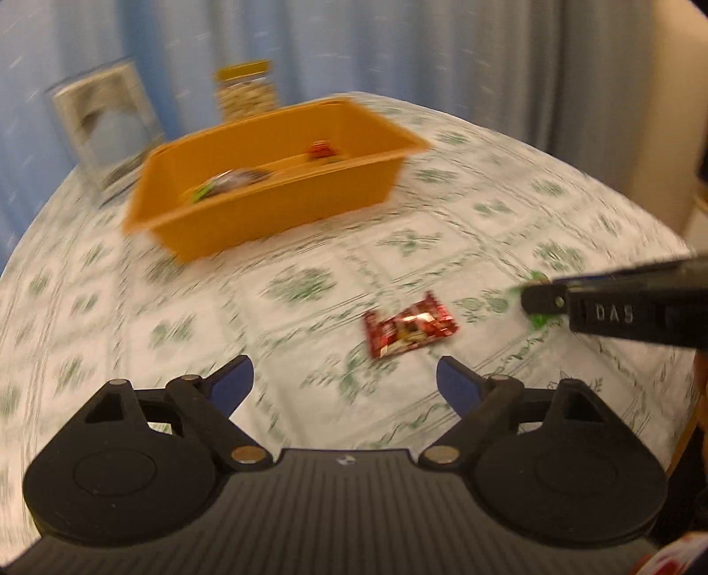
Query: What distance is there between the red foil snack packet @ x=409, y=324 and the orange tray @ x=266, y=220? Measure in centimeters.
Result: 15.3 cm
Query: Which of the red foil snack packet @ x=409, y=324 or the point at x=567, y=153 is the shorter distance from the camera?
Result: the red foil snack packet @ x=409, y=324
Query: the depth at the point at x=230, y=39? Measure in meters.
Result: 0.573 m
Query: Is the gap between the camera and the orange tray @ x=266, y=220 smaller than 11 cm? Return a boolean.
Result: false
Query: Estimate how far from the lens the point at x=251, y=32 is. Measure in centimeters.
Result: 61.4 cm
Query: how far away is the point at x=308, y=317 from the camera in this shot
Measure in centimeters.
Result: 21.7 cm
